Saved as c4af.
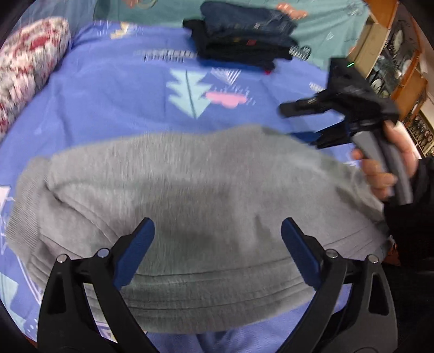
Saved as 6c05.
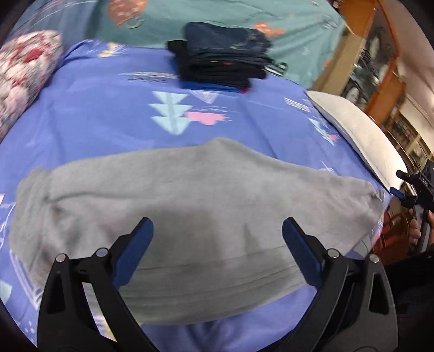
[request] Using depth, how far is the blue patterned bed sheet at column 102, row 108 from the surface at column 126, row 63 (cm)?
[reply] ~23.2 centimetres
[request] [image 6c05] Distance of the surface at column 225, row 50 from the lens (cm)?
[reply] ~33.5 centimetres
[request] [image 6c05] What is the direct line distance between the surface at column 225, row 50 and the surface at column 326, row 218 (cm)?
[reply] ~43.1 centimetres
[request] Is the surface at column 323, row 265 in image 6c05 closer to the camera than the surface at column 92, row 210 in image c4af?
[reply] yes
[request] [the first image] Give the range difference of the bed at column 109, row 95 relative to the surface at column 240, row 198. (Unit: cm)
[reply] ~6.2 centimetres
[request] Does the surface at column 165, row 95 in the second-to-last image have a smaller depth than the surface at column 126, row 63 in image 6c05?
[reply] yes
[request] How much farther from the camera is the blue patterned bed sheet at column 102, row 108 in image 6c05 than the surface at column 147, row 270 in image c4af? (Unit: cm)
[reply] 16.0 centimetres
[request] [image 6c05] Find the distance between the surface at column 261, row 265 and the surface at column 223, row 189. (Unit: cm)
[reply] ~10.9 centimetres
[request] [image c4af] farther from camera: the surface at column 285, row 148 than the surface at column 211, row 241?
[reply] yes
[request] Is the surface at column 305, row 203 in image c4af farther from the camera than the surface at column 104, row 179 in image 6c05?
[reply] yes
